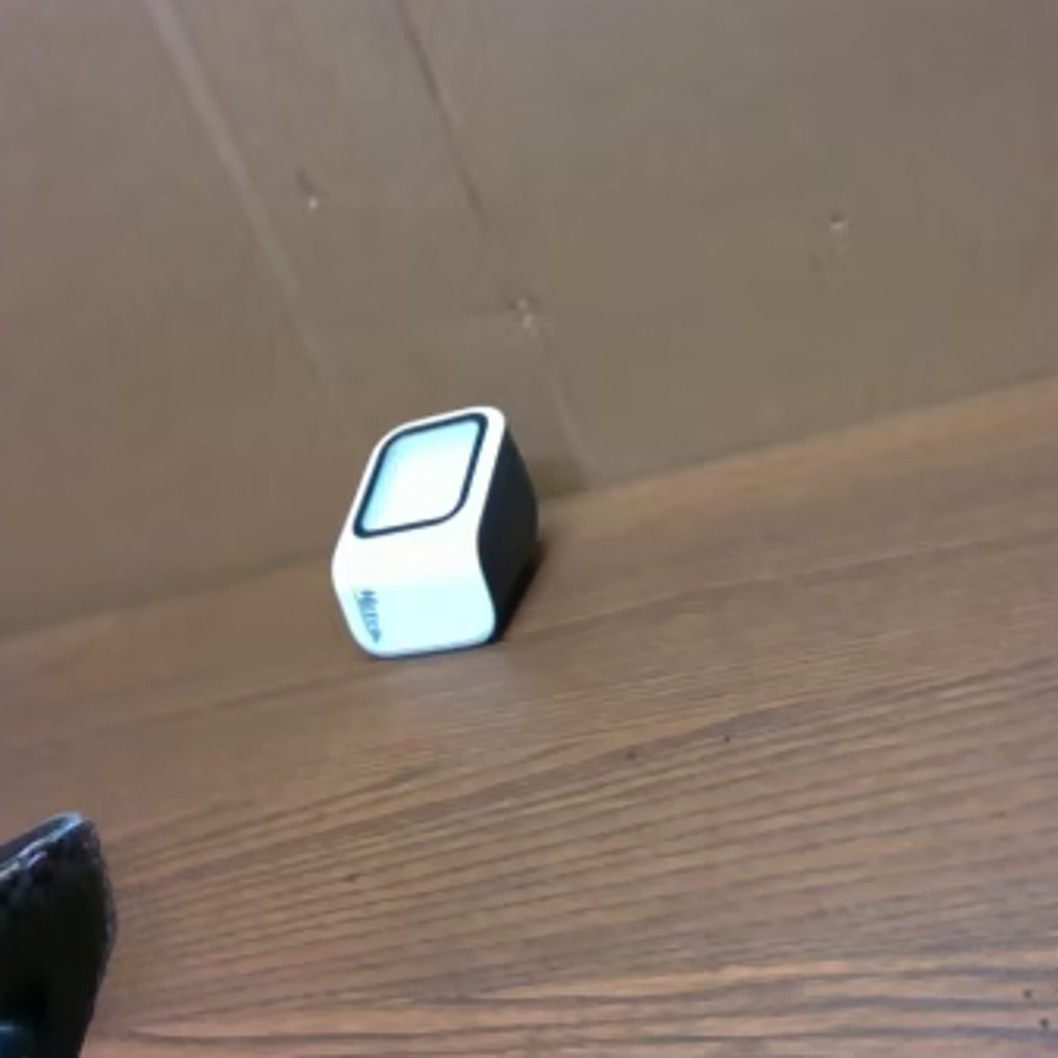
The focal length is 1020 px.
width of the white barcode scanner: 11 centimeters
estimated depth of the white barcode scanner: 51 centimeters
